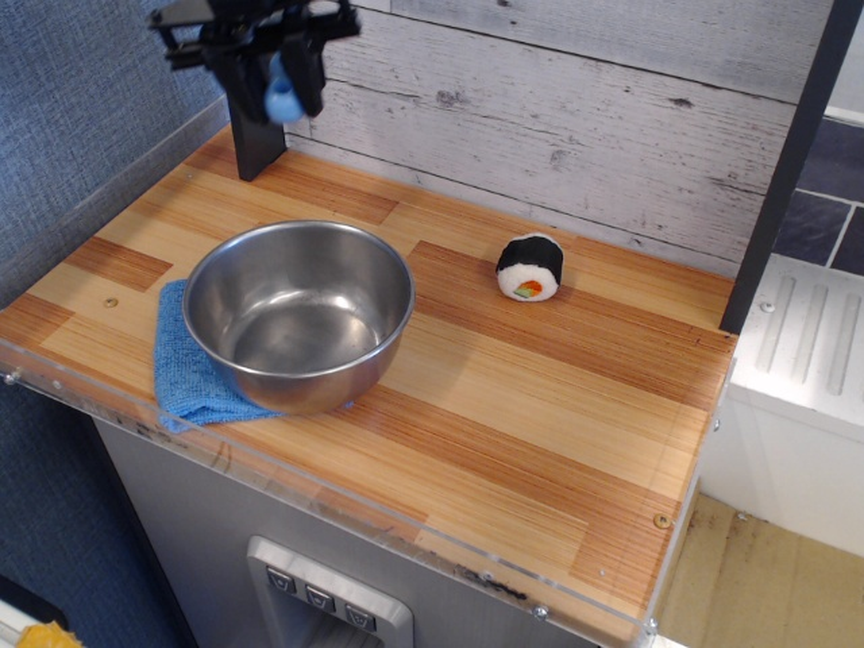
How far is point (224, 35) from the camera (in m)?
0.411
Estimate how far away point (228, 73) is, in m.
0.413
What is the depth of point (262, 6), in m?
0.386
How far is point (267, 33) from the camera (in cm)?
40.8
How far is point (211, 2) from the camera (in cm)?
38.3
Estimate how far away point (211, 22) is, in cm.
39.3
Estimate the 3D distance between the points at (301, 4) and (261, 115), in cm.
7.0
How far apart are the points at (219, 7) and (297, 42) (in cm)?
3.9
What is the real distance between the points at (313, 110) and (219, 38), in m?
0.059
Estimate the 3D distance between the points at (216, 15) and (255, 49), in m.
0.028
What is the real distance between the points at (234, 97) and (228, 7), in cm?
5.2
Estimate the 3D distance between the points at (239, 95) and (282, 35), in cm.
4.1
